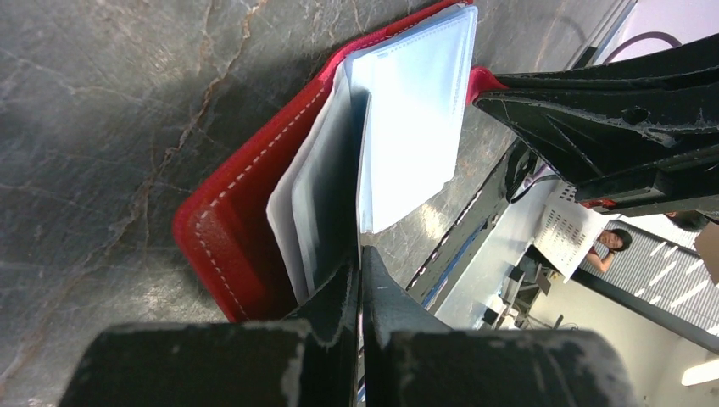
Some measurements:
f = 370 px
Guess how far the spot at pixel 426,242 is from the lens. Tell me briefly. Close to 276 mm.
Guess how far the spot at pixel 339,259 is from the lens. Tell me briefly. Close to 134 mm.
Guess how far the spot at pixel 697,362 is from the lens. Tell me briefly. Close to 3162 mm.
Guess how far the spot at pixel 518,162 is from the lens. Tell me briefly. Close to 356 mm.
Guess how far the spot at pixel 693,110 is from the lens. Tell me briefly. Close to 144 mm.
